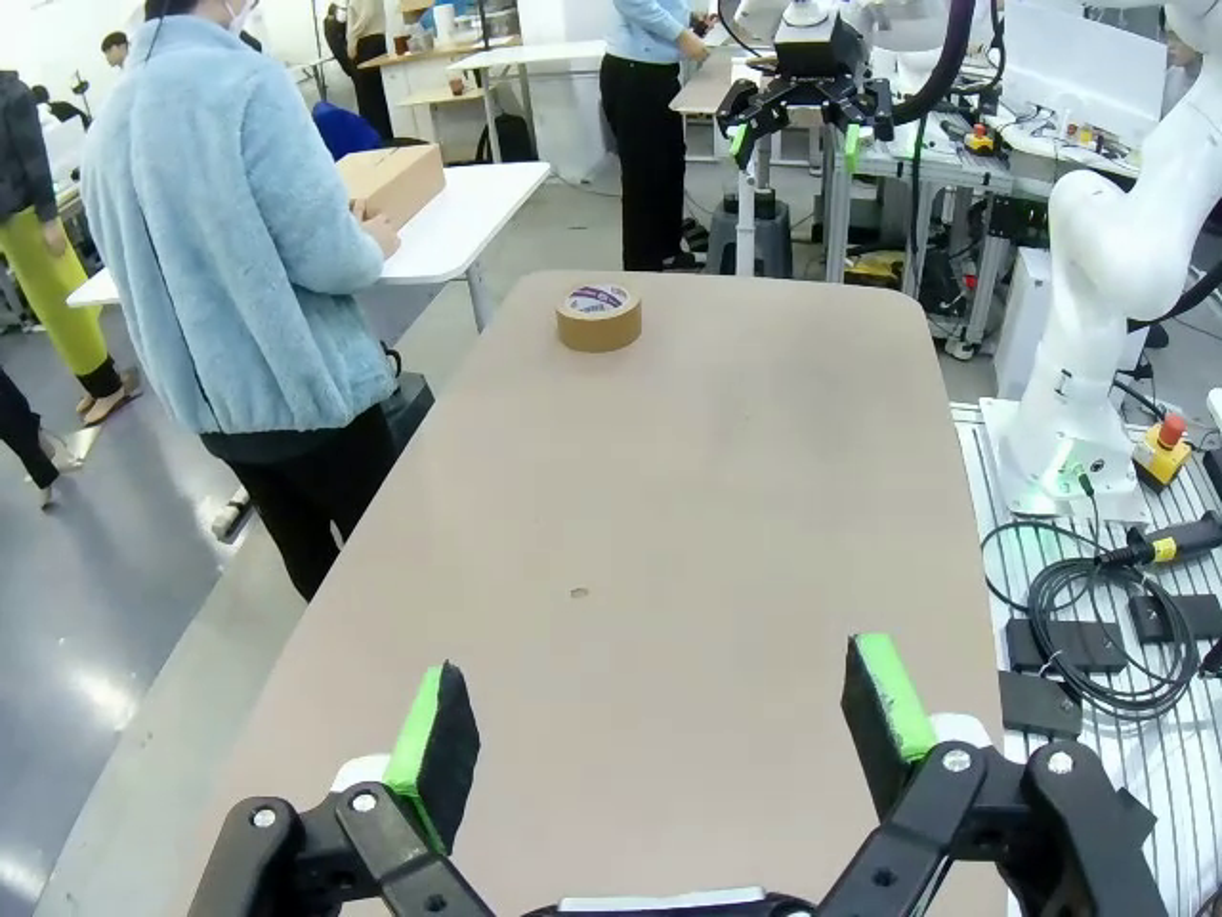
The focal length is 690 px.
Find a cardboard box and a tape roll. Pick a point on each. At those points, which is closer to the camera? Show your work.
Cardboard box: at (390, 182), depth ≈ 121.8 cm
Tape roll: at (598, 318), depth ≈ 84.3 cm
Depths: 84.3 < 121.8
Answer: tape roll
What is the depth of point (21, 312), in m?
3.36
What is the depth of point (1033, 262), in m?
1.86
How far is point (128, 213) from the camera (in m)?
0.65
